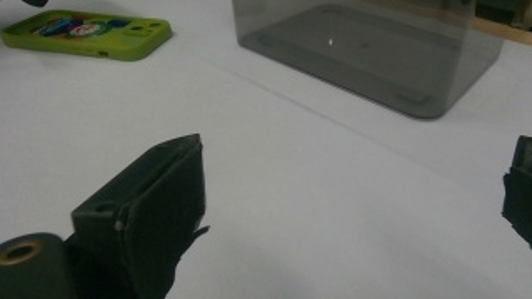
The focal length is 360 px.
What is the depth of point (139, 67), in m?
0.330
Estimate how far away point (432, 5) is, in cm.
22.4
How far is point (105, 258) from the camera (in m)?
0.061
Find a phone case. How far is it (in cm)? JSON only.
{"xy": [64, 30], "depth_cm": 36.5}
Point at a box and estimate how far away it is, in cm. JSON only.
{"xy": [369, 9], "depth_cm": 25.1}
